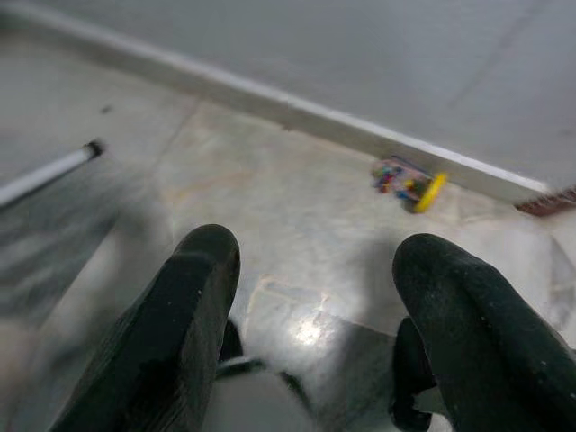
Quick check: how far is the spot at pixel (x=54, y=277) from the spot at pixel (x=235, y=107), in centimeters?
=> 44.6cm
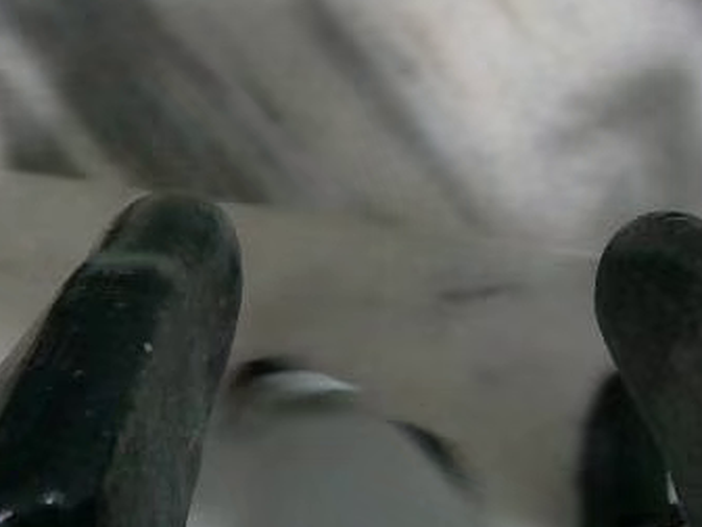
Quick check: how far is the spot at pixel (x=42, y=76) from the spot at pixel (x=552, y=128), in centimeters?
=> 39.2cm
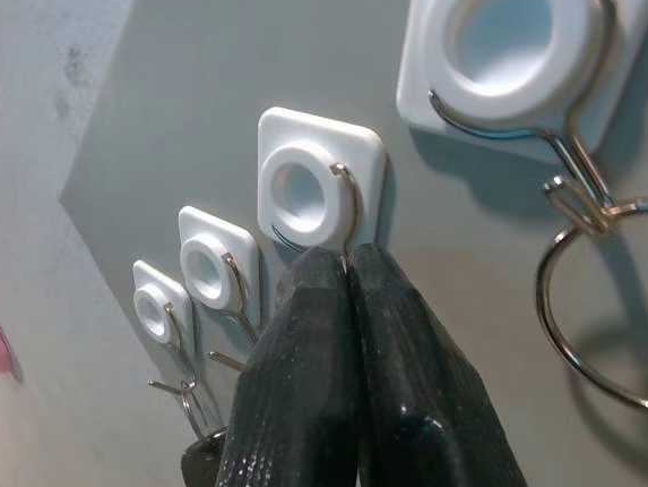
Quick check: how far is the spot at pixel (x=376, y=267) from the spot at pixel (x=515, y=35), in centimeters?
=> 4.9cm
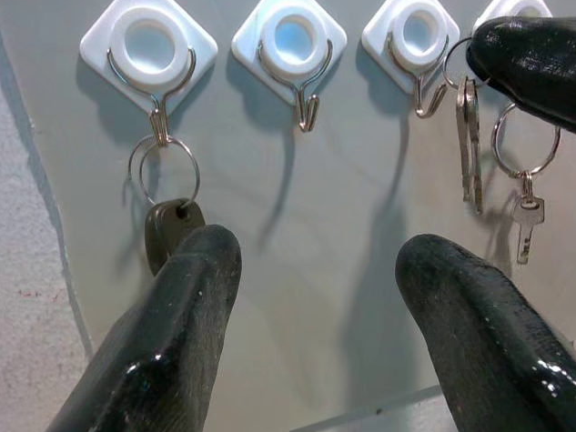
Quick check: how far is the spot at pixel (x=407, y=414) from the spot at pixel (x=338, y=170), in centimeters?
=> 16.5cm
